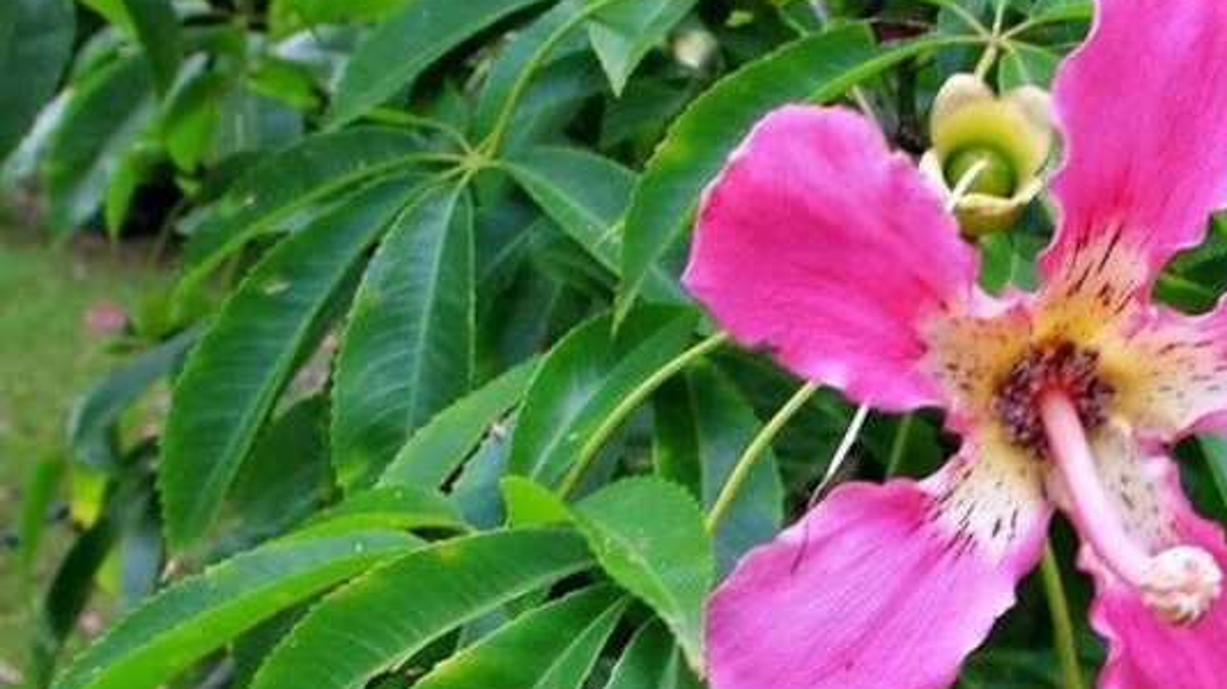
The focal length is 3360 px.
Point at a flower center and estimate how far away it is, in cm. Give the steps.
Pixel: (1110, 527)
Endpoints: (1035, 398), (1195, 621)
Apparent size = sqrt((1195 - 1035)**2 + (621 - 398)**2) = 274 px
Actual size ~ 4.4 cm
Depth = focal length * actual size / apparent size = 3360 * 4.4 / 274 = 54.0 cm
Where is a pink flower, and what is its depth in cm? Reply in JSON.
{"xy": [1078, 398], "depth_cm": 56.8}
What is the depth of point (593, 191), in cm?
66.1
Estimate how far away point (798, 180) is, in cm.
51.8
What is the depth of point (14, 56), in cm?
83.4
